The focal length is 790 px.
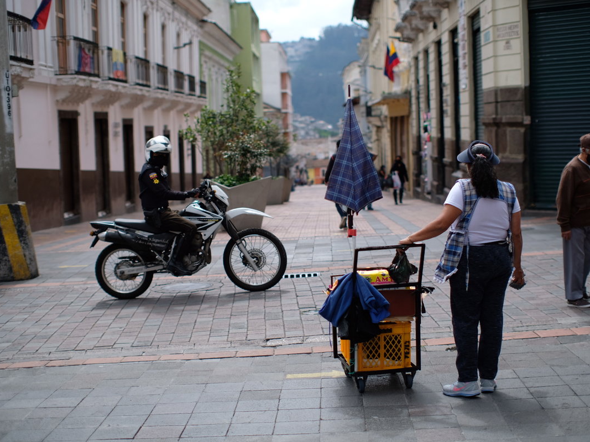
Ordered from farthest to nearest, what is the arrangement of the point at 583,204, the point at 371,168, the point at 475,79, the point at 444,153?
the point at 444,153, the point at 475,79, the point at 583,204, the point at 371,168

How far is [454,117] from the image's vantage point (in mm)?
21959

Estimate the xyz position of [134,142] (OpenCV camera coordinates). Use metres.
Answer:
(-5.67, -2.78, 27.81)

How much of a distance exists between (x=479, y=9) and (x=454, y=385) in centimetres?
1418

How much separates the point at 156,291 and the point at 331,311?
4610 mm

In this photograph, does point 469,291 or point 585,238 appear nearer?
point 469,291

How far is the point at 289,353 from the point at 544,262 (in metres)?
4.82

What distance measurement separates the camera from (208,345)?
22.5ft

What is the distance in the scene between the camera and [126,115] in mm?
26852

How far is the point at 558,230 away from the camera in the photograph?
13076 millimetres

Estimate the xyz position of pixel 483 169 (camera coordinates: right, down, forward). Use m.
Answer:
(1.20, -0.33, 5.00)

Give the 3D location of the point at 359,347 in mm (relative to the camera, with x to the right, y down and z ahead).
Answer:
(429, 841, 5215)

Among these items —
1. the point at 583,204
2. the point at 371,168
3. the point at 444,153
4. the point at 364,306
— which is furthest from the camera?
the point at 444,153

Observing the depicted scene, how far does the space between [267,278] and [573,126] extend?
29.5 ft

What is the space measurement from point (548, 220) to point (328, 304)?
1085cm

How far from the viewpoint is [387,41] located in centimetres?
4186

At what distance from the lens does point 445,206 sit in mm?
5194

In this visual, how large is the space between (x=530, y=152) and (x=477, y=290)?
11722mm

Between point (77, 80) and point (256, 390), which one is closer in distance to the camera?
point (256, 390)

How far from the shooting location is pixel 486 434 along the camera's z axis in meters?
4.45

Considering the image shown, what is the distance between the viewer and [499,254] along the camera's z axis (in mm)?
5046

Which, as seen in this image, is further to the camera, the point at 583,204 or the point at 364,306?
the point at 583,204

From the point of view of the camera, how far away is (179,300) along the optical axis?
8.71 meters
